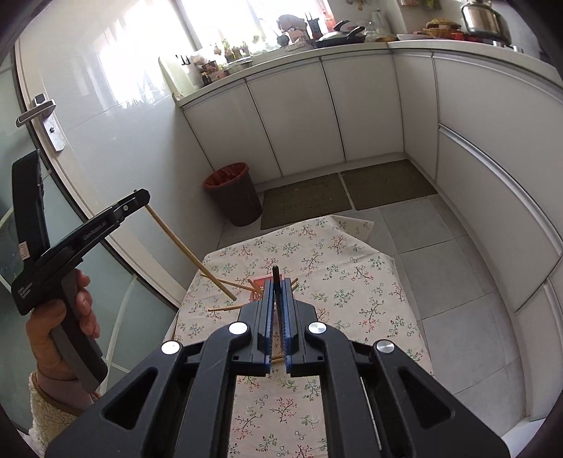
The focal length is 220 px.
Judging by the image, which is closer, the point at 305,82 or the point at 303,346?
the point at 303,346

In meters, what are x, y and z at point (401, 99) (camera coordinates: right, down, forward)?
(0.695, -0.750, 0.904)

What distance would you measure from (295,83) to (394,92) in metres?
0.559

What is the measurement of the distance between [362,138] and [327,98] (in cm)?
31.7

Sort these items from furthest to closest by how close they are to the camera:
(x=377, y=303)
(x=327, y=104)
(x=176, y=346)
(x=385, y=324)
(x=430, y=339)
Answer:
(x=327, y=104)
(x=430, y=339)
(x=377, y=303)
(x=385, y=324)
(x=176, y=346)

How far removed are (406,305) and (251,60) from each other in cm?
162.1

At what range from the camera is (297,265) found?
23.22 inches

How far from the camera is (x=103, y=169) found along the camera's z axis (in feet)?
1.711

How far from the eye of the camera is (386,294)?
1.445 feet

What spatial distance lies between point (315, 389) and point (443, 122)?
101.8 cm

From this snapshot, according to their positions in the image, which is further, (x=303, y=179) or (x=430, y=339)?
(x=303, y=179)

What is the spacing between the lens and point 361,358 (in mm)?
67

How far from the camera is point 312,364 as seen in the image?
0.067m

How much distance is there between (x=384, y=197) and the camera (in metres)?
1.043

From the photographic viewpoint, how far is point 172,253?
0.826 m

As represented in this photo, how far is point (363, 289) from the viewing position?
47.2 cm

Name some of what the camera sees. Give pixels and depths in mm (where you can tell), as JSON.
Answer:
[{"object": "flowered cloth", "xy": [338, 268], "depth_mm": 542}, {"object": "black chopstick", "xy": [276, 282]}, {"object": "brown bin", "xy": [234, 194], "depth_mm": 1095}]

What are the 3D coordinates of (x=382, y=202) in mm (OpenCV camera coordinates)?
(539, -156, 1021)
